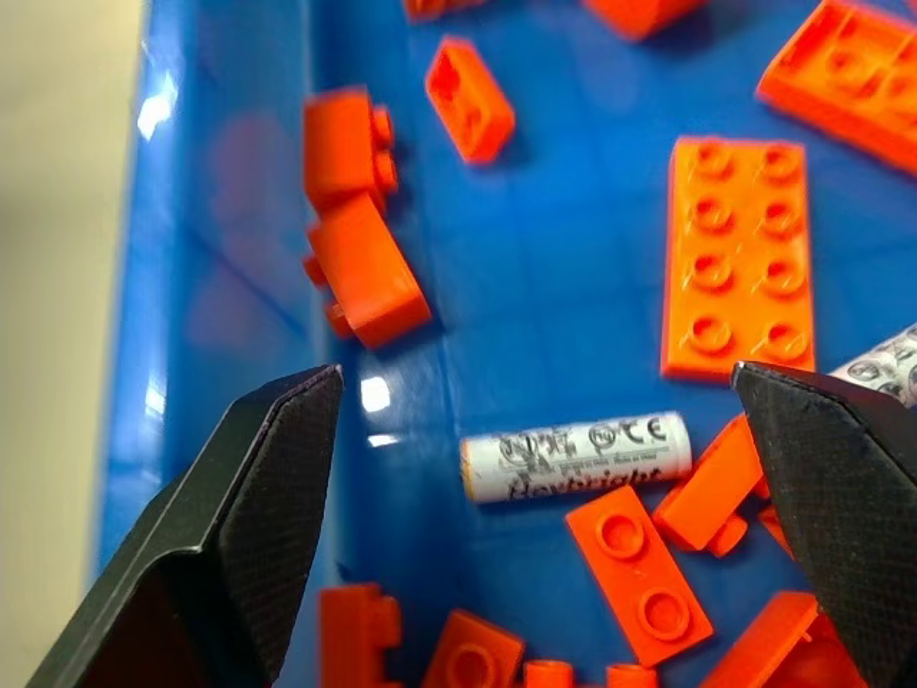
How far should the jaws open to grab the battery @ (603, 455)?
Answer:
roughly 1.3 cm
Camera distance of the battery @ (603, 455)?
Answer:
roughly 11.4 cm
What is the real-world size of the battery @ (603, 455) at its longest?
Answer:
roughly 4.6 cm
